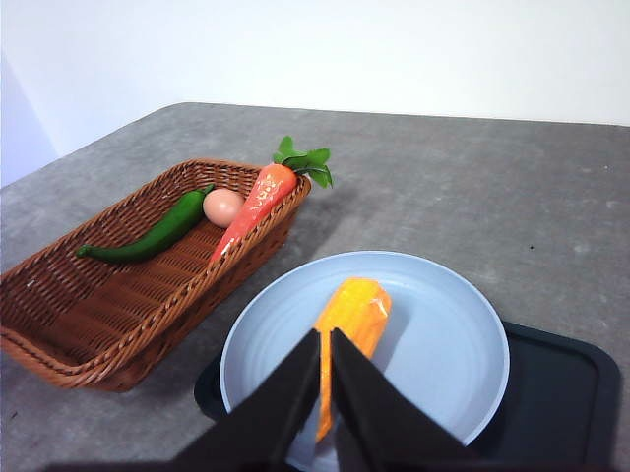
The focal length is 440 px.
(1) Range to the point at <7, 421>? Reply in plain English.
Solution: Looking through the camera, the point at <7, 421> is about 346 mm away.
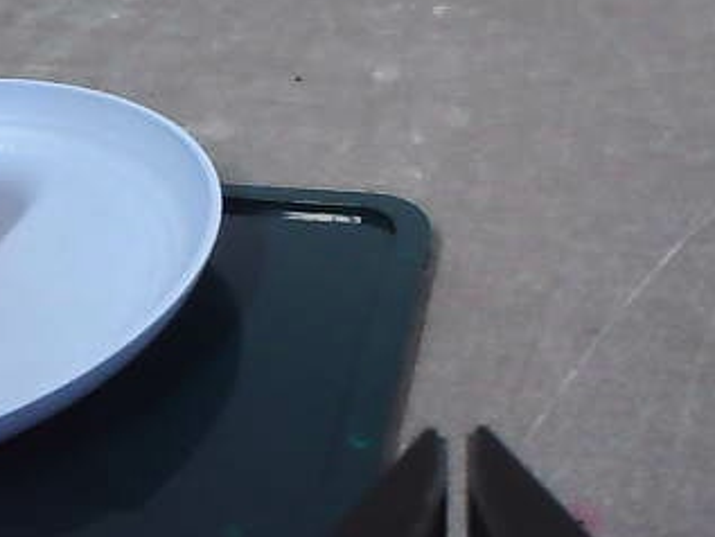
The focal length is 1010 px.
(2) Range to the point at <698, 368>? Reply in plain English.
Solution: Looking through the camera, the point at <698, 368> is about 303 mm away.
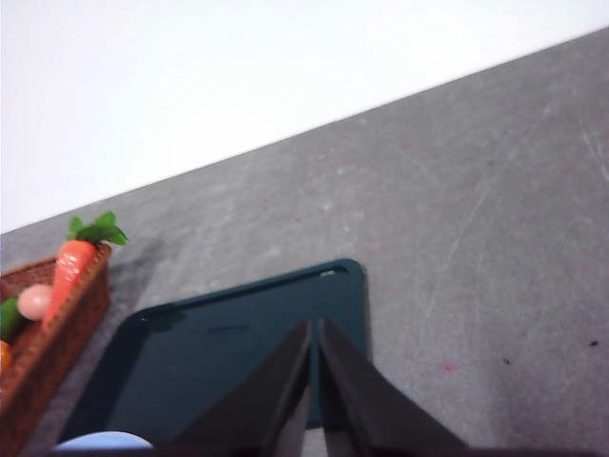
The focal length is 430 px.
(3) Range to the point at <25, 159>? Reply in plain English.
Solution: Looking through the camera, the point at <25, 159> is about 838 mm away.
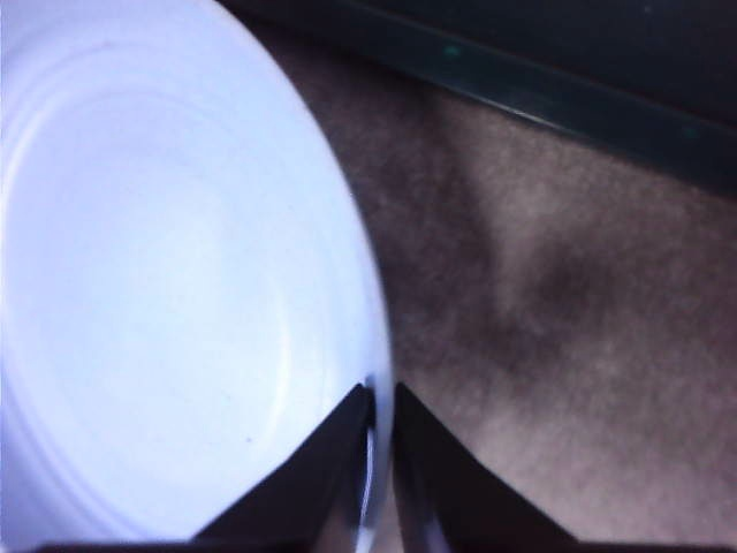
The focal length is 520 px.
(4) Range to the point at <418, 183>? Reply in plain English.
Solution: Looking through the camera, the point at <418, 183> is about 126 mm away.
